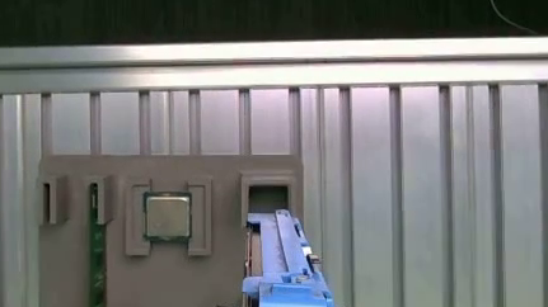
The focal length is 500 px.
0.07 m of clearance, enough for the processor chip? Yes or no? Answer: Yes
Find which of the processor chip and the disk lies farther from the camera. Answer: The processor chip
How far away does the green memory stick sit from the point where this was shot (m)? Answer: About 0.38 m
How far would I have to move to get from the processor chip at [167, 216] to the green memory stick at [98, 254] in a straight line (m)? Answer: About 0.06 m
